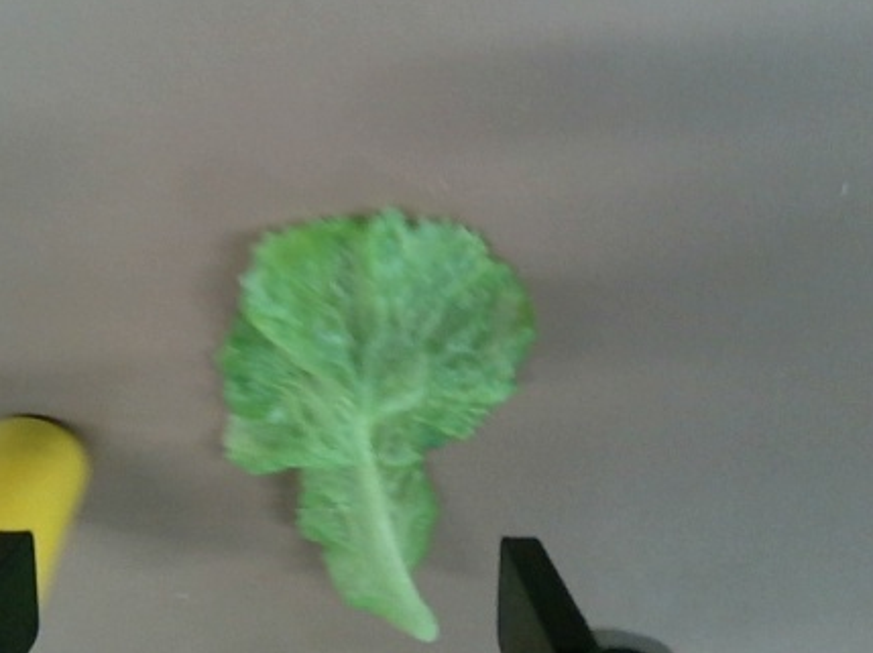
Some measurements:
Depth to the lettuce leaf @ <383, 334>, please. No need to be exact.

282 mm or so.

Robot, how far up or down in your own frame do you need to shift to line up with the lettuce leaf @ <383, 334>? No need to be exact.

You need 22 mm up.

Tell me whether the lettuce leaf @ <383, 334> is left or right of the end effector.

The lettuce leaf @ <383, 334>? right.

